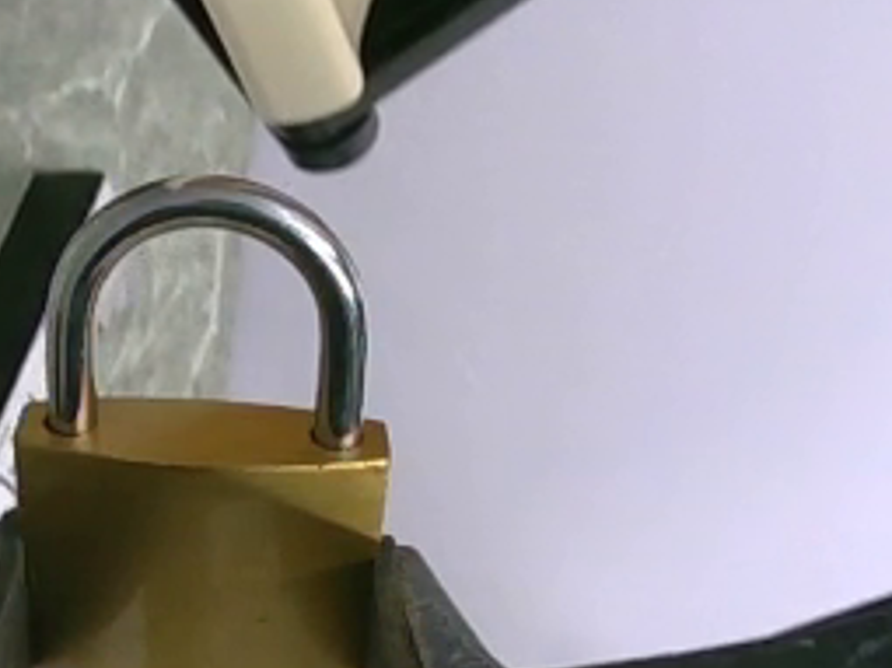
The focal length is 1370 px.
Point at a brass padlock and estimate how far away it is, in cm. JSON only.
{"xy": [197, 533], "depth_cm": 13.3}
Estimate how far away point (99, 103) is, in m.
0.675
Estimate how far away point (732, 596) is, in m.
0.797
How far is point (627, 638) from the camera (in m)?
0.818
